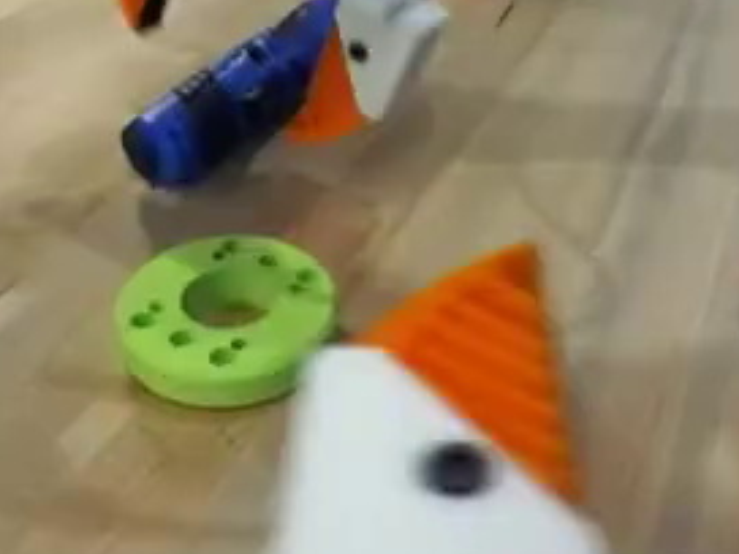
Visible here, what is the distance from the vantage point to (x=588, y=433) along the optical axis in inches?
14.93

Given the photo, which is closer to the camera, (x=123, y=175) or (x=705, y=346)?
(x=705, y=346)

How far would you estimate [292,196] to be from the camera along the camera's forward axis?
49.5cm

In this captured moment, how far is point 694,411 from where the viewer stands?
15.32 inches

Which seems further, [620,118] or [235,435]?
[620,118]

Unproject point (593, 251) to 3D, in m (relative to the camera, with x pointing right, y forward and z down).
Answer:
(0.107, 0.467, -0.012)

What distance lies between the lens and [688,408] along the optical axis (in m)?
0.390

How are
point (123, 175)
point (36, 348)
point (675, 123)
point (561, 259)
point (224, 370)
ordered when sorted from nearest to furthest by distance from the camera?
point (224, 370) → point (36, 348) → point (561, 259) → point (123, 175) → point (675, 123)

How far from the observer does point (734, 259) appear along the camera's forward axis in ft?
1.525

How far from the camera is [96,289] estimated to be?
0.437m

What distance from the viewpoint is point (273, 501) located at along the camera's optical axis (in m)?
0.351

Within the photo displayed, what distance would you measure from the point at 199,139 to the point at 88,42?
0.604 ft

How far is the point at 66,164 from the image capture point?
20.25 inches

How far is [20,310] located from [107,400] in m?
0.069

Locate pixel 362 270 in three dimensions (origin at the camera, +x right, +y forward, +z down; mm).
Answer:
(-3, 452, -3)

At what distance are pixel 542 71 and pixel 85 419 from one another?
0.363 m

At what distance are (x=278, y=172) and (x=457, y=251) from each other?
0.109 m

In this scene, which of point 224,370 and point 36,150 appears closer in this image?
point 224,370

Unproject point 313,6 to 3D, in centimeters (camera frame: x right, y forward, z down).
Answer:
(-3.2, 57.1, -15.7)

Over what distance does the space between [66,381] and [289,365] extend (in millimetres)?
88

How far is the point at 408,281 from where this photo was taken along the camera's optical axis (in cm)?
44.5

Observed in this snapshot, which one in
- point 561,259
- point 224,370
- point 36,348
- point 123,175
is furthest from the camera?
point 123,175

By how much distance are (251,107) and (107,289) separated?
130mm
